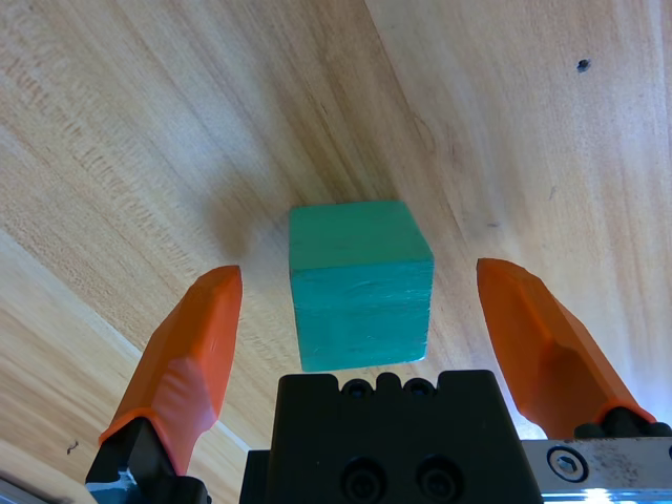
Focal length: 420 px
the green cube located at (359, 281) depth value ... 0.115 metres
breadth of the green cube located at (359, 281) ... 0.040 metres
